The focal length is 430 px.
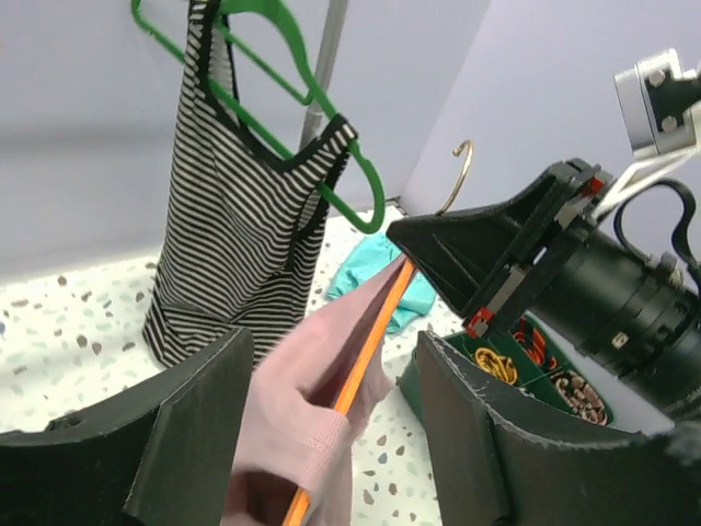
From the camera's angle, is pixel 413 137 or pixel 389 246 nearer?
pixel 389 246

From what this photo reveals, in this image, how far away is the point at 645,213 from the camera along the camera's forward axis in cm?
70.5

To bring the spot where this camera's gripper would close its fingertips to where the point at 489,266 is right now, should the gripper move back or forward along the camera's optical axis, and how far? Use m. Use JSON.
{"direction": "forward", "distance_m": 0.096}

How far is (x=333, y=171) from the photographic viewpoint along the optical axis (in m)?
0.44

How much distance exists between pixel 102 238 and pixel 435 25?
70.0 centimetres

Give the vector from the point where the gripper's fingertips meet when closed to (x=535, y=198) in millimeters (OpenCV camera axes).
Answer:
(97, -58, 63)

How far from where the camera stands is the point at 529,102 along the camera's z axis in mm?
818

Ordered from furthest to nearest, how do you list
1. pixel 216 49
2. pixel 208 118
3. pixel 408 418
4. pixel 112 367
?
pixel 408 418 > pixel 112 367 > pixel 208 118 > pixel 216 49

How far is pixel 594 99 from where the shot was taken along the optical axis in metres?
0.73

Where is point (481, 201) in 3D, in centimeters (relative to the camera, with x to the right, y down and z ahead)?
(27.6, -14.6, 95.0)

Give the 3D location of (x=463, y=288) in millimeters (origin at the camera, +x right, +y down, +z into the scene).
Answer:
(64, 13, 259)

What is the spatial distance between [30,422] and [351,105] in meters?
0.69

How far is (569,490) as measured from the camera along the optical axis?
50mm

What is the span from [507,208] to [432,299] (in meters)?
0.64

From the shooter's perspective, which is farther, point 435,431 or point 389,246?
point 389,246

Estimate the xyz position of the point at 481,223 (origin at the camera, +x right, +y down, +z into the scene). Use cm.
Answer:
(7.0, -2.4, 24.0)

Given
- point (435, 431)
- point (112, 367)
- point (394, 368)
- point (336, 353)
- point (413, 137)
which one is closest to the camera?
point (435, 431)

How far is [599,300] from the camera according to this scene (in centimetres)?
20.2

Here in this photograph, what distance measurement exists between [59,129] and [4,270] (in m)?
0.24

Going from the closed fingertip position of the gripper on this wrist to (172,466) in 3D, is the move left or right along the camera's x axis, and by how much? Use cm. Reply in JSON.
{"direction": "left", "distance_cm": 2.6}

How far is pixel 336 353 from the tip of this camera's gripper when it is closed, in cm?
14.0

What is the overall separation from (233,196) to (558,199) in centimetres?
39.3

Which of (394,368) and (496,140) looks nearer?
(394,368)

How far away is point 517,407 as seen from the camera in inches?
3.27

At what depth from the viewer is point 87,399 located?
54.5 cm

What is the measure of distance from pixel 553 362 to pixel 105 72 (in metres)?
0.83

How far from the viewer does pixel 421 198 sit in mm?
1089
